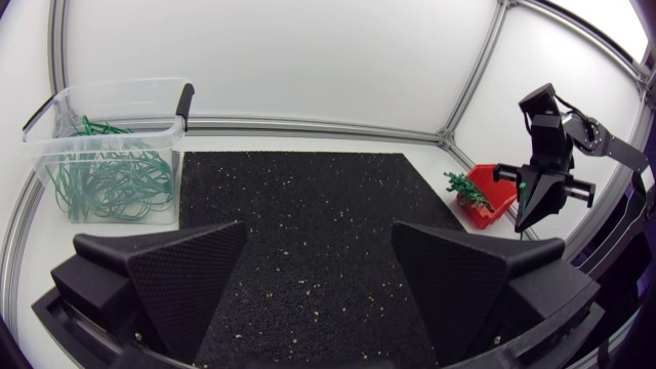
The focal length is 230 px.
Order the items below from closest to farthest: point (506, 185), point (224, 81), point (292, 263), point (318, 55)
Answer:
point (292, 263) → point (224, 81) → point (318, 55) → point (506, 185)

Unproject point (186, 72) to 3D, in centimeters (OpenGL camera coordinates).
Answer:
(-30.1, 21.6, -43.6)

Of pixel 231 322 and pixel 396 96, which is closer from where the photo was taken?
pixel 231 322

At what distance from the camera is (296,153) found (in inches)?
21.06

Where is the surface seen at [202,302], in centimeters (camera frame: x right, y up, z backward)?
(-4.1, -4.8, -6.4)

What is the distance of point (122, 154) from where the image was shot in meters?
0.19

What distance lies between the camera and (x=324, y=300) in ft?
0.91

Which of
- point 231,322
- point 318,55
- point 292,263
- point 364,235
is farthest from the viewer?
point 318,55

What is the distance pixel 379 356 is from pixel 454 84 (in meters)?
0.92

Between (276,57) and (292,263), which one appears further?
(276,57)

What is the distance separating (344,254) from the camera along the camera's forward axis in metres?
0.35

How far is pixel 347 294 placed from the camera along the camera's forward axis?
0.964 feet

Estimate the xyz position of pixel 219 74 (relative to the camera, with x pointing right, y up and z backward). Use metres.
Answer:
(-0.229, 0.216, -0.475)

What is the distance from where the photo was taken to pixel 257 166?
45.7 centimetres

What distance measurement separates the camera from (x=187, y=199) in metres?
0.34

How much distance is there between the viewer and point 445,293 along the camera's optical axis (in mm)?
58

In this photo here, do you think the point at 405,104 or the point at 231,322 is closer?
the point at 231,322

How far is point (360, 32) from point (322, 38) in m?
0.11

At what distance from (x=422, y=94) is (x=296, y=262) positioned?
28.24 inches

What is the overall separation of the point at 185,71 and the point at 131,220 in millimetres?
345

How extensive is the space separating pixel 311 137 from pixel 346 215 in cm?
28.2

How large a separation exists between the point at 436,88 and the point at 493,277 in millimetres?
875

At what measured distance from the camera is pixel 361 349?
9.04 inches
